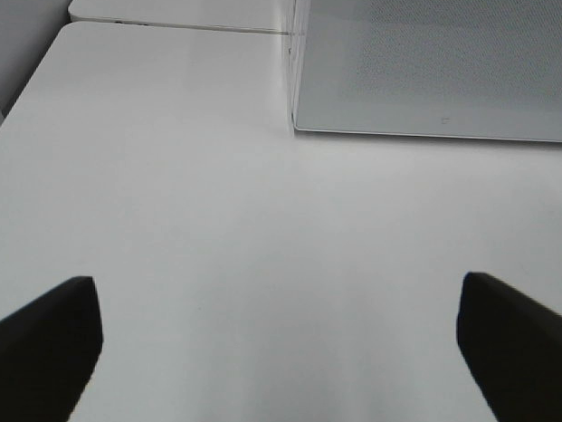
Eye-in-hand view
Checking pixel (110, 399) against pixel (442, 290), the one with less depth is pixel (110, 399).
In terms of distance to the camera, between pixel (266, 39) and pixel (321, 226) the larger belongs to pixel (266, 39).
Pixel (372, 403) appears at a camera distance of 33 cm.
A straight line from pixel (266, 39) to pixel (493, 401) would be 62 cm long.
